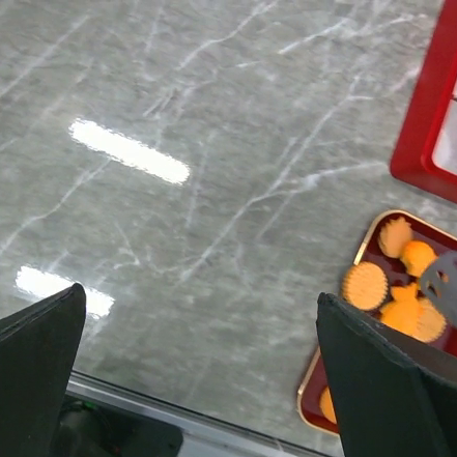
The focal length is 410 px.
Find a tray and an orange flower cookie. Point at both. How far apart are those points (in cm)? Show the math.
Tray: pixel (456, 342), depth ~ 44.8 cm
Orange flower cookie: pixel (419, 254), depth ~ 41.3 cm
Offset across the image ~ 11.5 cm
Depth offset = 44.8 - 41.3 = 3.5 cm
Distance = sqrt(offset across the image**2 + depth offset**2) = sqrt(11.5**2 + 3.5**2) = 12.0 cm
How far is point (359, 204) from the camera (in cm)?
42.6
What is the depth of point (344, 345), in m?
0.119
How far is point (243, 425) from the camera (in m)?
0.420
